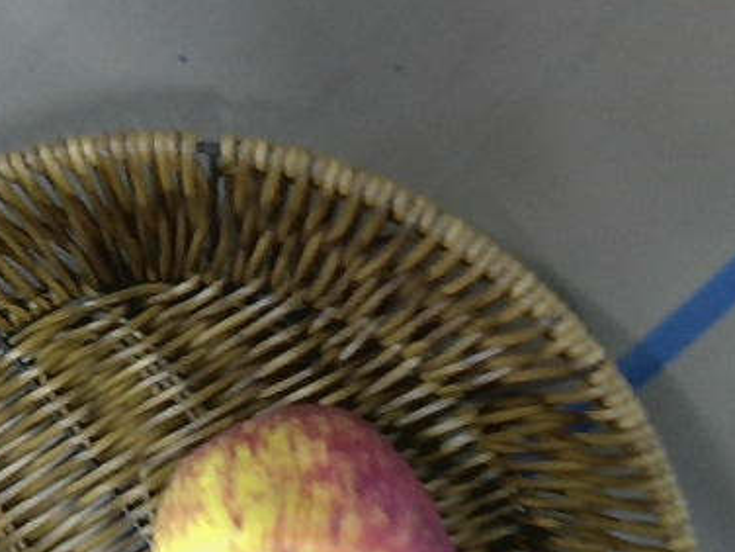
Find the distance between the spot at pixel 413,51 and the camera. The spot at pixel 413,51 has a depth from the camera of 23.4 centimeters.
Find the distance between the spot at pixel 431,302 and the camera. The spot at pixel 431,302 has a depth from the camera of 22.3 centimeters.
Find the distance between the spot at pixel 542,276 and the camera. The spot at pixel 542,276 has a depth from the camera of 24.3 centimeters.
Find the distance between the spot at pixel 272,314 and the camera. The spot at pixel 272,314 has a depth from the camera of 23.4 centimeters.
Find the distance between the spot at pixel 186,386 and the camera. The spot at pixel 186,386 has a depth from the camera of 23.6 centimeters.
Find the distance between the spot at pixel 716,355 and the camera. The spot at pixel 716,355 has a depth from the camera of 24.8 centimeters.
